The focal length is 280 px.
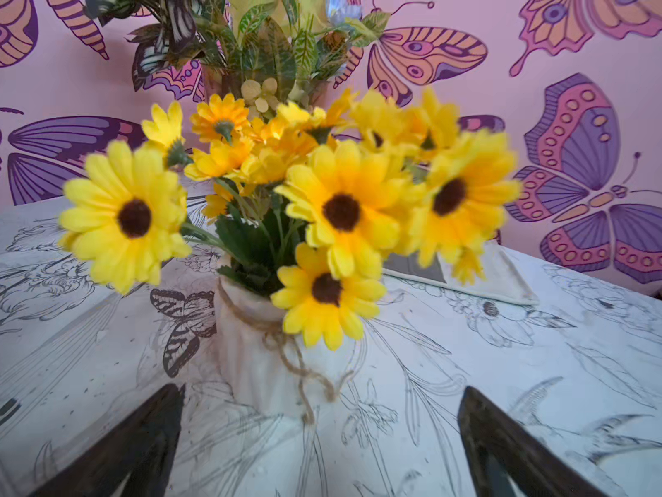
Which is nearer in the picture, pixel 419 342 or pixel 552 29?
pixel 419 342

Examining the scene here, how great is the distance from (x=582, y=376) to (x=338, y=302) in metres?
0.262

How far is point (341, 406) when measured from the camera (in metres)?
0.183

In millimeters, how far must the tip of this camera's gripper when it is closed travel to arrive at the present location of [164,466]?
50

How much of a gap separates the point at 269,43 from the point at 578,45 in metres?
0.368

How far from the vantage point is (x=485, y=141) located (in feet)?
0.249

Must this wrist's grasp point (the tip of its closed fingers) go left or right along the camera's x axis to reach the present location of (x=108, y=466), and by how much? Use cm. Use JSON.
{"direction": "left", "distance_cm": 4.8}

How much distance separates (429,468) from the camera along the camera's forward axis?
0.529 feet

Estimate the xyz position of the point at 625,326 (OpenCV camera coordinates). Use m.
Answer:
(0.311, 0.077, 0.307)

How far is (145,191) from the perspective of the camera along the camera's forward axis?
0.082 metres

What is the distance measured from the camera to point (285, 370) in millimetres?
141

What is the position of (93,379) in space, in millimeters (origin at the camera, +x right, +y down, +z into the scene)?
(-148, 76, 169)

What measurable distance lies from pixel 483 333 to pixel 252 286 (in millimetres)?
230

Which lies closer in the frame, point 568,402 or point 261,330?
point 261,330

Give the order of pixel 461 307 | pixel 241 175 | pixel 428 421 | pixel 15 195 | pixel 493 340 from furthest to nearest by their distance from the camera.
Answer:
pixel 15 195, pixel 461 307, pixel 493 340, pixel 428 421, pixel 241 175

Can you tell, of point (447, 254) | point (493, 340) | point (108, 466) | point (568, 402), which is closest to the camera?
point (108, 466)

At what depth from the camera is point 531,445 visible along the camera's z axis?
7.0 cm

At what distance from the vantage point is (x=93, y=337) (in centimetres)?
19.3

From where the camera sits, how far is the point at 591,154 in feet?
1.221

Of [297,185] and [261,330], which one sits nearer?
[297,185]

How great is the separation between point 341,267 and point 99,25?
50.2 centimetres

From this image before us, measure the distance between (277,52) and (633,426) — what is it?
1.353 ft

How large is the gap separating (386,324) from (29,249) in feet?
1.132

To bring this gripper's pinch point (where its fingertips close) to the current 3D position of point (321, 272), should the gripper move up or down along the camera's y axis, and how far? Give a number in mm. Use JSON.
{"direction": "up", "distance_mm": 41}

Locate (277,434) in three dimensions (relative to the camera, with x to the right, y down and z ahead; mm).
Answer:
(-31, 101, 162)

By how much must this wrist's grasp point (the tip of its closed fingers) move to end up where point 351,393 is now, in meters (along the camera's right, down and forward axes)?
(0.017, 0.043, 0.095)

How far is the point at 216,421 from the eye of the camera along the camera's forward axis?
0.162 m
